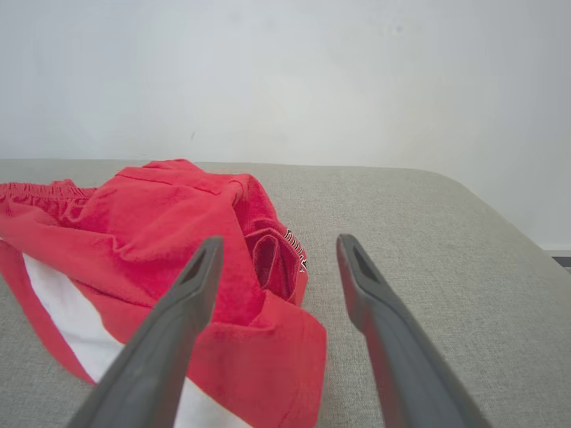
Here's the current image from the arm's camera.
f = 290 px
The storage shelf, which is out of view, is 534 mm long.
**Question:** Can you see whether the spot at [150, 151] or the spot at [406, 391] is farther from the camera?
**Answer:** spot at [150, 151]

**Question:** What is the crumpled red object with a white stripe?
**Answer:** A piece of clothing or fabric

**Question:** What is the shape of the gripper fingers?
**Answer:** Long and tapered

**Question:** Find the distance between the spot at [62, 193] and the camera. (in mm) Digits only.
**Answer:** 254

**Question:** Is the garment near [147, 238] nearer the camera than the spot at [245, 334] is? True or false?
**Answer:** False.

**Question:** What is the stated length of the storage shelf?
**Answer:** The storage shelf is stated to be 534 mm long.

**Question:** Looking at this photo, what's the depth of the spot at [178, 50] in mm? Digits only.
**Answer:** 542

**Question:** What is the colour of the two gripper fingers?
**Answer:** Dark grey

